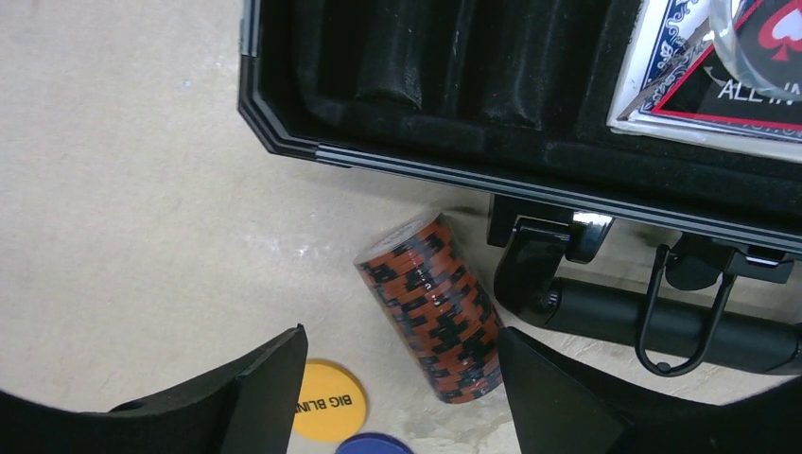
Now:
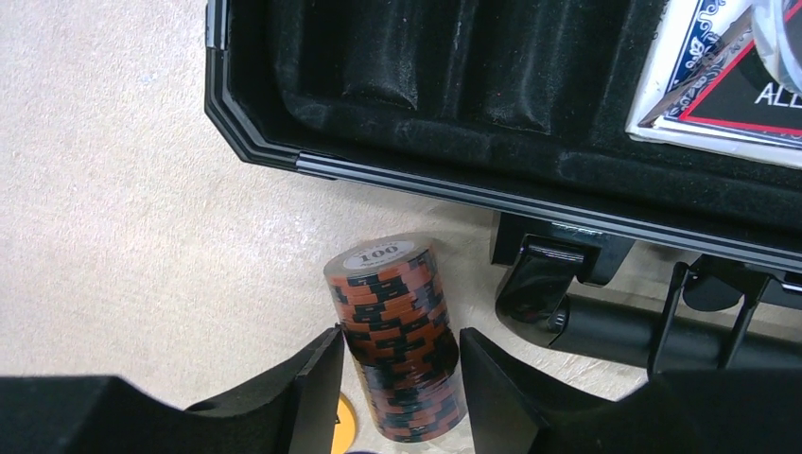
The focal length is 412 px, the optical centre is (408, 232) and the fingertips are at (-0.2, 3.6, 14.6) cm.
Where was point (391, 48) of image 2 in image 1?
[397, 56]
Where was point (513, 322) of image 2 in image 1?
[510, 302]
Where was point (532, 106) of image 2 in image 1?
[525, 105]
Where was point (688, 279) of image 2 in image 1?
[669, 259]
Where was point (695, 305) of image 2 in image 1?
[677, 285]
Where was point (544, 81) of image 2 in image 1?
[534, 83]
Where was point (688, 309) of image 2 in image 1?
[669, 289]
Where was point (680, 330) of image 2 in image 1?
[663, 309]
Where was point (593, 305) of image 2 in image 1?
[584, 287]
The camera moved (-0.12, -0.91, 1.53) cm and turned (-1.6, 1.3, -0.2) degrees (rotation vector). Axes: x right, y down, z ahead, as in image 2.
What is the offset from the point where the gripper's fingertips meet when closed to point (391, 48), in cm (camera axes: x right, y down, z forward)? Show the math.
Same point in image 1: (397, 56)
Lens distortion: small
Without the rotation = (397, 56) rotated by (1.6, -1.3, 0.2) degrees = (388, 42)
Disparity in y = 42 − 48 = -6 px, too small to triangulate
Depth by eye ≈ 13.4 cm
Right of the camera = (x − centre x) × depth / focal length = (391 − 408) × 13.4 / 412 = -0.6 cm
Down from the camera = (y − centre y) × depth / focal length = (48 − 232) × 13.4 / 412 = -6.0 cm
Offset = (right, down, depth) − fingertips = (-0.6, -6.0, 13.4) − (-0.2, 3.6, 14.6) = (-0.4, -9.6, -1.2) cm
Between the fingers? no
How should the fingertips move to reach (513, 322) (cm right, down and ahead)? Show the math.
Same point in image 1: (510, 302)
Lens distortion: small
Without the rotation = (510, 302) rotated by (1.6, -1.3, 0.2) degrees = (499, 290)
Disparity in y = 290 − 322 = -32 px
Pixels from centre = 290 − 232 = 58 px
Depth = (focal length × move down − pixels from centre × move ahead) / disparity = (412 × (-0.91) − 58 × 1.53) / (-32) = (-374.92 − 88.74) / (-32) = -463.66 / (-32) = 14.5 cm
Right of the camera = (x − centre x) × depth / focal length = (513 − 408) × 14.5 / 412 = 3.7 cm
Down from the camera = (y − centre y) × depth / focal length = (322 − 232) × 14.5 / 412 = 3.2 cm
Offset = (right, down, depth) − fingertips = (3.7, 3.2, 14.5) − (-0.2, 3.6, 14.6) = (3.9, -0.4, -0.1) cm
Between the fingers? maybe
